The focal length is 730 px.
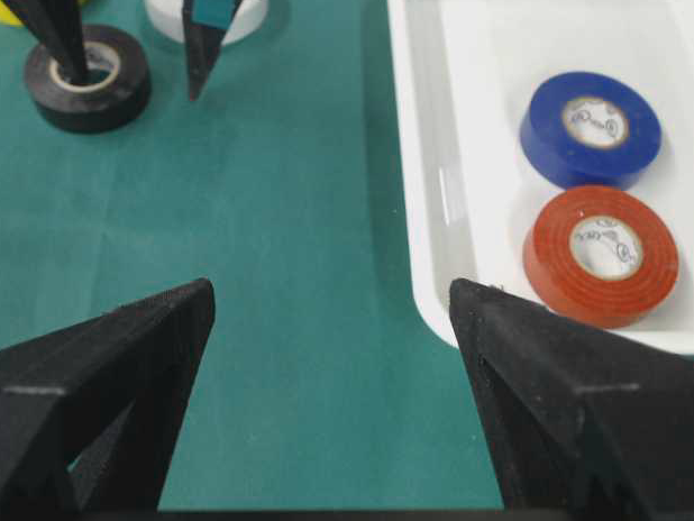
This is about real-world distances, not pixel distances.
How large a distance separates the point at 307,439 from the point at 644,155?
0.234 metres

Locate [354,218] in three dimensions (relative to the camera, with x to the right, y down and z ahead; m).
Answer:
(0.004, -0.022, 0.381)

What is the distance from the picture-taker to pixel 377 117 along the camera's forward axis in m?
0.417

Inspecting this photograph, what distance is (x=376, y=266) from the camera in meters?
0.368

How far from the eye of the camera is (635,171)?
386mm

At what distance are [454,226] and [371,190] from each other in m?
0.048

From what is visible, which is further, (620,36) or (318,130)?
(620,36)

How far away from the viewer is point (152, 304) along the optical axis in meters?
0.132

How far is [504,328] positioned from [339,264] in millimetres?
250

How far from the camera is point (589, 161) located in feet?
1.268

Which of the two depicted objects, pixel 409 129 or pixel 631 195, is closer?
pixel 409 129

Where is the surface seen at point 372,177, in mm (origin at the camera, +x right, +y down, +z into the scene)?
(14, -45, 395)

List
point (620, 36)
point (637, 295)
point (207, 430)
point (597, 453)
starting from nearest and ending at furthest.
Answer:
point (597, 453), point (207, 430), point (637, 295), point (620, 36)

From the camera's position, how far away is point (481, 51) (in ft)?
1.476

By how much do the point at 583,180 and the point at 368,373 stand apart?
0.516 feet

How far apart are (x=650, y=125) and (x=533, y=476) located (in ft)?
1.100

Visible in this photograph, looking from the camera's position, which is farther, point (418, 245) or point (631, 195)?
point (631, 195)

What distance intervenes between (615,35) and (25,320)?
387 millimetres

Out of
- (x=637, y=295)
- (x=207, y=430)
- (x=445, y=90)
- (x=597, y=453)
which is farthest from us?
(x=445, y=90)

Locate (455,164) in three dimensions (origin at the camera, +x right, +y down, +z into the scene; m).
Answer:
(0.060, -0.053, 0.404)

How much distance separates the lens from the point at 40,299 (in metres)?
0.345

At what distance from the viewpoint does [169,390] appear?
0.432ft

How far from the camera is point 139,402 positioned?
0.127m
